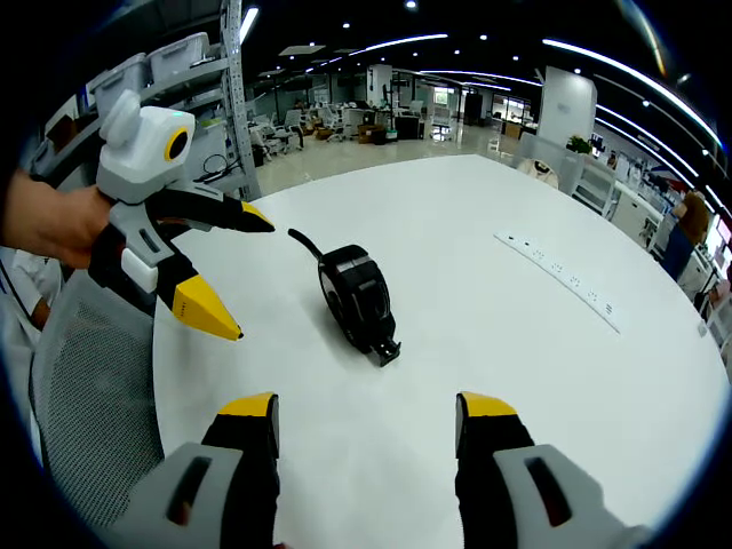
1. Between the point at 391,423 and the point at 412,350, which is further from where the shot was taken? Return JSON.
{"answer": "point at 412,350"}
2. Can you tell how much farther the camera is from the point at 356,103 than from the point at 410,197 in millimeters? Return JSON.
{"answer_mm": 3609}
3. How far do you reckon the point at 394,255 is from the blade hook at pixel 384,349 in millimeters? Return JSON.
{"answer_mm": 168}
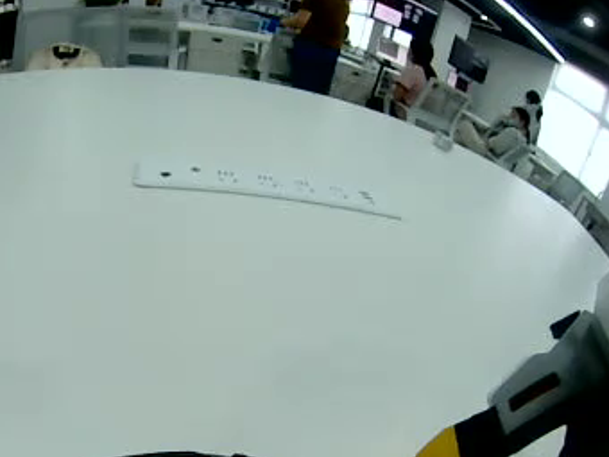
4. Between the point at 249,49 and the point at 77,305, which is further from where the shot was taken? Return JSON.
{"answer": "point at 249,49"}
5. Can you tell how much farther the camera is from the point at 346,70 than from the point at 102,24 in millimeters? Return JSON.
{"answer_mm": 2110}
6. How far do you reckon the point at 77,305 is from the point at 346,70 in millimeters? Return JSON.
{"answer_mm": 3506}
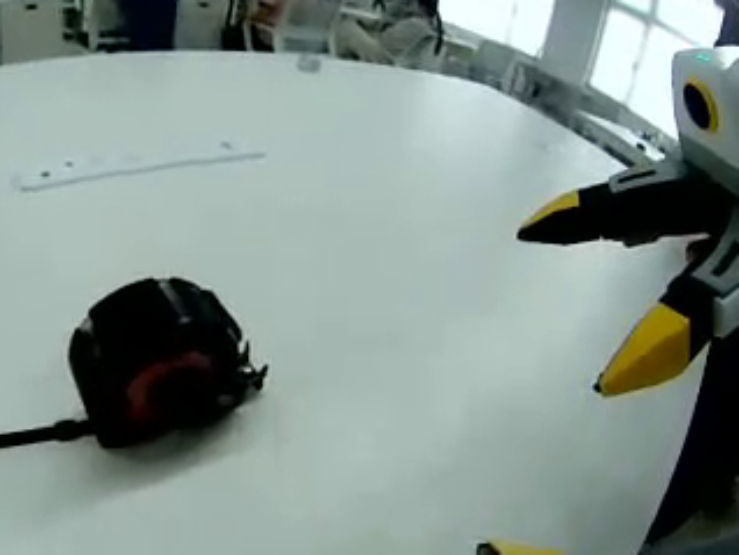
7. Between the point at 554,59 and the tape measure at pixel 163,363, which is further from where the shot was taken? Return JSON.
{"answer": "point at 554,59"}
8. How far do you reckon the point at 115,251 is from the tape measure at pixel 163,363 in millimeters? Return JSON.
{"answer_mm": 196}
